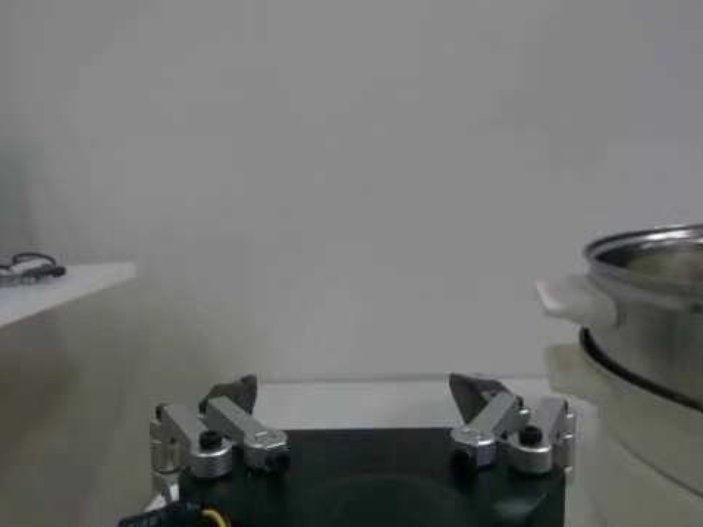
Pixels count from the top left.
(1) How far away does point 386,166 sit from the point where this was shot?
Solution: 65.7 cm
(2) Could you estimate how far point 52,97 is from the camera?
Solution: 70.7 cm
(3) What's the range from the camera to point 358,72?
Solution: 64.0 cm
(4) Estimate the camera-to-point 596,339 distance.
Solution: 36.8 cm
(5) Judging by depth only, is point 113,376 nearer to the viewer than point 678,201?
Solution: No
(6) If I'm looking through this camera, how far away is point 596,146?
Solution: 61.8 cm
